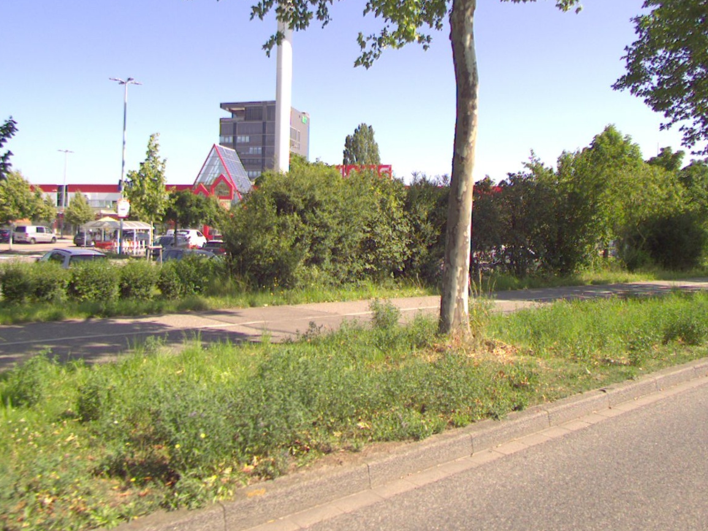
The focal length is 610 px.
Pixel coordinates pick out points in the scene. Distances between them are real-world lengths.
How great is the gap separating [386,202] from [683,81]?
9551 millimetres

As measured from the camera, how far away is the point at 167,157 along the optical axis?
1990 centimetres

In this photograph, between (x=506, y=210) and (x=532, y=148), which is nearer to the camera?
(x=506, y=210)

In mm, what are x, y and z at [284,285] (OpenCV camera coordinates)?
(-1607, 436, 13880)

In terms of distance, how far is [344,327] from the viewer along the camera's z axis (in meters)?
8.68

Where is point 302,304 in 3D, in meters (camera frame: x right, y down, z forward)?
(-1.10, 0.78, 12.80)

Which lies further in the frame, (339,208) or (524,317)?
(339,208)

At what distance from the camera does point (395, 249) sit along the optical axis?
15827 millimetres

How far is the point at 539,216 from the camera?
873 inches

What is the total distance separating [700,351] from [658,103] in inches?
522

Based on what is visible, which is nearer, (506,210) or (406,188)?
(406,188)

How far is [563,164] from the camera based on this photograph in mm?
23688

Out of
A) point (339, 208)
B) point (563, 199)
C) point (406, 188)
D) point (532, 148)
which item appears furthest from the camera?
point (532, 148)

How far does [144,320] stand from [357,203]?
6645mm

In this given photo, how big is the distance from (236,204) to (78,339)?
661 centimetres

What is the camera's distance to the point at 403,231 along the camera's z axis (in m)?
17.1

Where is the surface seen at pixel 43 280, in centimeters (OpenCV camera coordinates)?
(-795, 37, 1507)

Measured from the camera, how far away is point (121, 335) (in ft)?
27.6

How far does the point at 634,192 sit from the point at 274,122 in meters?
21.1

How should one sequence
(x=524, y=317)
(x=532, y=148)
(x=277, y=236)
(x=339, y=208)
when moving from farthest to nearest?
1. (x=532, y=148)
2. (x=339, y=208)
3. (x=277, y=236)
4. (x=524, y=317)

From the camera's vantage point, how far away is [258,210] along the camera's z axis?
1416 centimetres

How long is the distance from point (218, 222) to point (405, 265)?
20.4ft

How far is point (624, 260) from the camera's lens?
1140 inches
